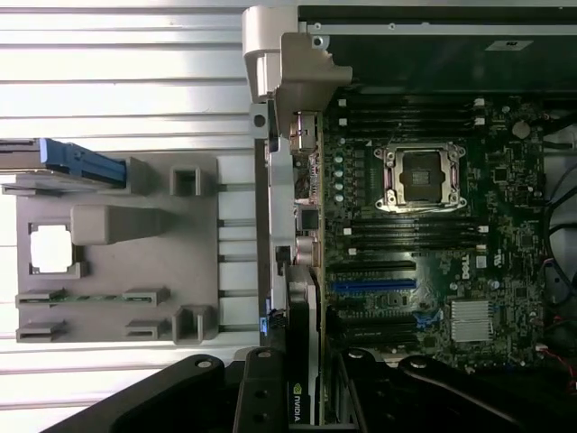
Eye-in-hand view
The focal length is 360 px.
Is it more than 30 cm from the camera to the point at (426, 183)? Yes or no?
yes
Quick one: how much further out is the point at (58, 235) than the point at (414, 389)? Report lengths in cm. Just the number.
28.2
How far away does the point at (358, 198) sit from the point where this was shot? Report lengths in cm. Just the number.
38.1
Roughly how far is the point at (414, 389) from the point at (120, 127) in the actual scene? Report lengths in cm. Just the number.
40.5
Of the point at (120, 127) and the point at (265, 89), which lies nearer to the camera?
point at (265, 89)
